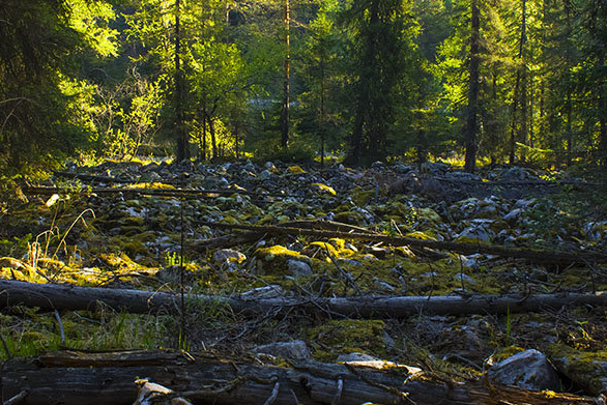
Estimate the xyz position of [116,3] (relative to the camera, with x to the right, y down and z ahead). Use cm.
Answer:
(-331, -353, 978)

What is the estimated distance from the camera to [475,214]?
13002 millimetres

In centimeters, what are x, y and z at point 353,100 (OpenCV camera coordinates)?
(211, -438, 2496)

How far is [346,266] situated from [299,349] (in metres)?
3.25

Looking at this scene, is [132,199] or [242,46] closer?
[132,199]

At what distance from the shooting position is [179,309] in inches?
174

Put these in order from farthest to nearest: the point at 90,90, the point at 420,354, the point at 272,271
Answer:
the point at 90,90 > the point at 272,271 > the point at 420,354

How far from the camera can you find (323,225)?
30.1 ft

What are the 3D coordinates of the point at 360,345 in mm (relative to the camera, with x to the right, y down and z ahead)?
(409, 1044, 4463)

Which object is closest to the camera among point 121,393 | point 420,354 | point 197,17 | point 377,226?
point 121,393

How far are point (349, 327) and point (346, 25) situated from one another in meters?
22.2

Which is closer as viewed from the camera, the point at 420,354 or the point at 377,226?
the point at 420,354

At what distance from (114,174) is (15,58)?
723 cm

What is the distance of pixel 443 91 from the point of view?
3419cm

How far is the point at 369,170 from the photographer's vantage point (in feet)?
69.0

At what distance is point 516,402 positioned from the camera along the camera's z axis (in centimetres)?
306

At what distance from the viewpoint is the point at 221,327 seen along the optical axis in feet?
14.7

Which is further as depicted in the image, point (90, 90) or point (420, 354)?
point (90, 90)

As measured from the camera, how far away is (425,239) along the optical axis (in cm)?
870

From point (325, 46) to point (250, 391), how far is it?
87.3 ft

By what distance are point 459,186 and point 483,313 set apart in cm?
1052

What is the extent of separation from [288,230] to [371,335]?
12.1 feet

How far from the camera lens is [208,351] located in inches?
136
